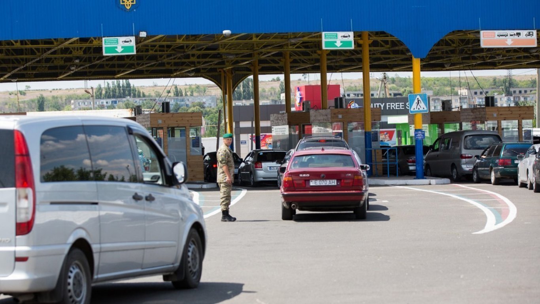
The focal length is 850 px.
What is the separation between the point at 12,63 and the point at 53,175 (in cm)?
3838

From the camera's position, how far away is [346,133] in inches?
1478

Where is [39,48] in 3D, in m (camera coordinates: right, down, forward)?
(-10.61, -4.76, 39.19)

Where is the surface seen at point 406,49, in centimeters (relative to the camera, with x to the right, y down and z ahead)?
(720, -540, 4497)

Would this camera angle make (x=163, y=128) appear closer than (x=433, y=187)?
No

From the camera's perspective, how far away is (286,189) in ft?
56.6

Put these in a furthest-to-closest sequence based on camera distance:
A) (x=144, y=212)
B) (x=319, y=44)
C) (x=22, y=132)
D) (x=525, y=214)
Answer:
(x=319, y=44)
(x=525, y=214)
(x=144, y=212)
(x=22, y=132)

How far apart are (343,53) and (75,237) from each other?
40.6 meters

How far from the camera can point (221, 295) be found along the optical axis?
8.80 m

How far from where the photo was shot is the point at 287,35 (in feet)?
123

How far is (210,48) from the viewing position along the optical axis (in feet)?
142

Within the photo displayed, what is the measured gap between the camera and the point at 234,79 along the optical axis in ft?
183

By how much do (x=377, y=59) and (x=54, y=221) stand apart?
4423cm

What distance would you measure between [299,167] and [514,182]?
14831mm

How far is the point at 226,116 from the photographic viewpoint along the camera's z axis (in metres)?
57.6

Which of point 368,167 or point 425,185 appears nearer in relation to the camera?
point 368,167

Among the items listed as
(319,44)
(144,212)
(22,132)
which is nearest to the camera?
(22,132)

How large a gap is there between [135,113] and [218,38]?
6.65 m

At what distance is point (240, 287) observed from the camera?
9227 mm

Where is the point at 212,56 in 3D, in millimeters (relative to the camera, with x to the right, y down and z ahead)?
(-3235, -5355, 47531)

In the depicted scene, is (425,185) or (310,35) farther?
(310,35)

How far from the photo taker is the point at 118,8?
30062 mm

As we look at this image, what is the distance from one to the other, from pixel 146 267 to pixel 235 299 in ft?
3.05
